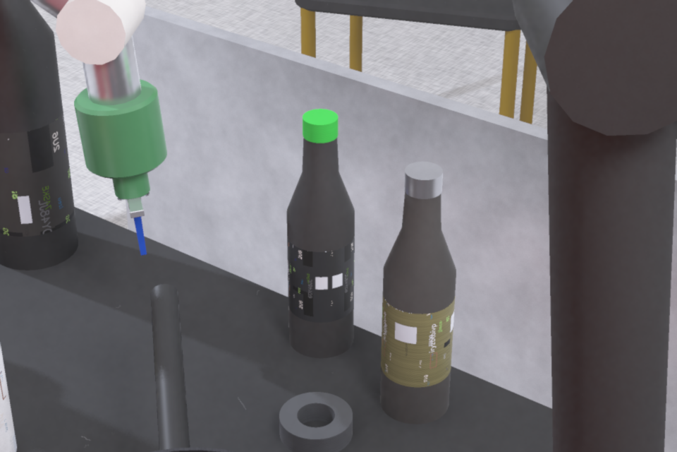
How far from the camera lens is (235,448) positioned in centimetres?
112.3

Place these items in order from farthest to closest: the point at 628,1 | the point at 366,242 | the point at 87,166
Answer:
the point at 366,242 → the point at 87,166 → the point at 628,1

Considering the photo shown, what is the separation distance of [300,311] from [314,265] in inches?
2.15

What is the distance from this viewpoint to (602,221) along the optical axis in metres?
0.53

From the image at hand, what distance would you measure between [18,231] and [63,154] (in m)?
0.09

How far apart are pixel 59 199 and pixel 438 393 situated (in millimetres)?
442

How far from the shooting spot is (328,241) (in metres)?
1.16

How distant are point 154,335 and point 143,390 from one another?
16.5cm

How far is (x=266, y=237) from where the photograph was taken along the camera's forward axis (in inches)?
62.67

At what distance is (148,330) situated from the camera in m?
1.26

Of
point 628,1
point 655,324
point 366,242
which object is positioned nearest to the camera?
point 628,1

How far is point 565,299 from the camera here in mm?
565

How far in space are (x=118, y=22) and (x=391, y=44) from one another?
2.36 meters

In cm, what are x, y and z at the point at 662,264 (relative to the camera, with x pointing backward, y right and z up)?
(-55.1, 13.3, -1.6)

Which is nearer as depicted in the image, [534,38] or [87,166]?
[534,38]

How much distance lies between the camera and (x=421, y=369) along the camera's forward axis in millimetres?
1118

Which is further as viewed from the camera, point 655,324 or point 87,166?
point 87,166

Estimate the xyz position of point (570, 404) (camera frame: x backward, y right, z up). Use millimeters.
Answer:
(-592, 102, -78)

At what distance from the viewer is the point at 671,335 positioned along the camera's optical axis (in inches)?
51.32

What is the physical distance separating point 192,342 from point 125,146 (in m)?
0.21

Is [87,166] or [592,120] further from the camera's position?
[87,166]

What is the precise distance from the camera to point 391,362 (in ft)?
3.70

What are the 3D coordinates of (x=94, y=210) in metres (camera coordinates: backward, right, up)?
(-2.698, -0.489, 0.032)
